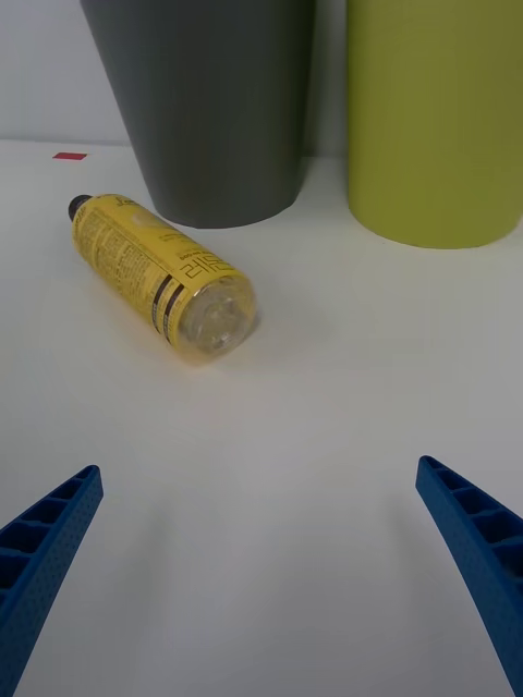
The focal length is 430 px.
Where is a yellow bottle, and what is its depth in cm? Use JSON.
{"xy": [198, 303], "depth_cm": 24.8}
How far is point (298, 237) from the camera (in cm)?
38.5
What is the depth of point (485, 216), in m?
0.34
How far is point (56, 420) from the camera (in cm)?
26.2
